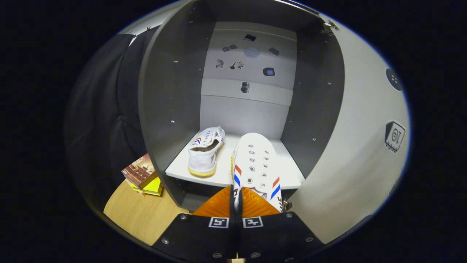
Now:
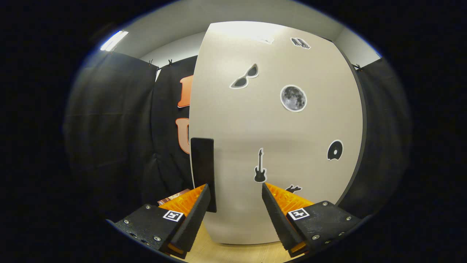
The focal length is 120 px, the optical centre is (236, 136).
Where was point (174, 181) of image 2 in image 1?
[141, 146]
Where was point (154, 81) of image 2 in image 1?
[127, 47]
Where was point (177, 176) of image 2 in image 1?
[142, 138]
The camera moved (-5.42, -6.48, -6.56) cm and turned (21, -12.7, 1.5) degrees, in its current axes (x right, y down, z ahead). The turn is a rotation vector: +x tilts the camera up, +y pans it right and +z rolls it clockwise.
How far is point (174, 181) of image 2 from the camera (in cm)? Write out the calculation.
Match in image 1: (141, 146)
Lens distortion: too large to triangulate
Depth ≈ 83.0 cm
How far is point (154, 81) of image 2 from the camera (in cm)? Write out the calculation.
Match in image 1: (127, 47)
Lens distortion: too large to triangulate
Depth ≈ 80.4 cm
